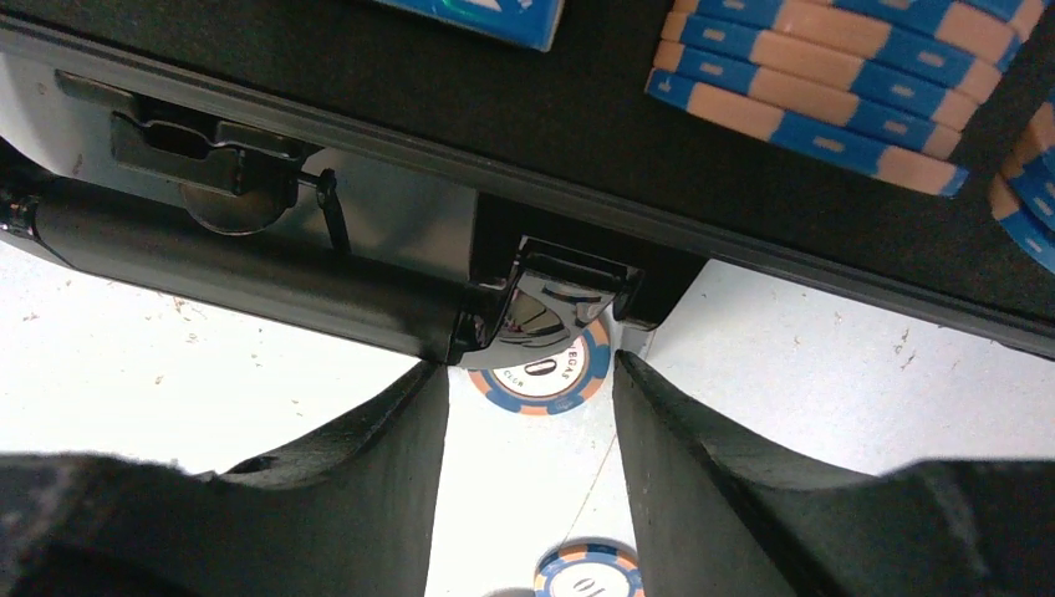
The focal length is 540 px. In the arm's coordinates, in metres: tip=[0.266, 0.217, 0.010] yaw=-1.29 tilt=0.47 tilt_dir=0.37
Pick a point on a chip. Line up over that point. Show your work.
Chip: pixel (548, 386)
Spot straight below the gripper: (530, 359)
Offset right in the image ≈ 0.005 m
Offset up in the image ≈ -0.009 m
Image right, in the arm's axes = (cos(yaw), sin(yaw)) = (cos(-1.29), sin(-1.29)) = (0.277, -0.961)
Image up, in the arm's axes = (-sin(yaw), cos(yaw)) = (0.961, 0.277)
Move = offset right × image right + offset up × image up = 0.005 × (0.277, -0.961) + (-0.009) × (0.961, 0.277) = (-0.007, -0.007) m
New position = tip + move = (0.266, 0.217) + (-0.007, -0.007) = (0.259, 0.210) m
Length of the move = √((-0.007)² + (-0.007)²) = 0.010 m
Lined up before the move (within 0.02 m)? 0.010 < 0.02, so yes
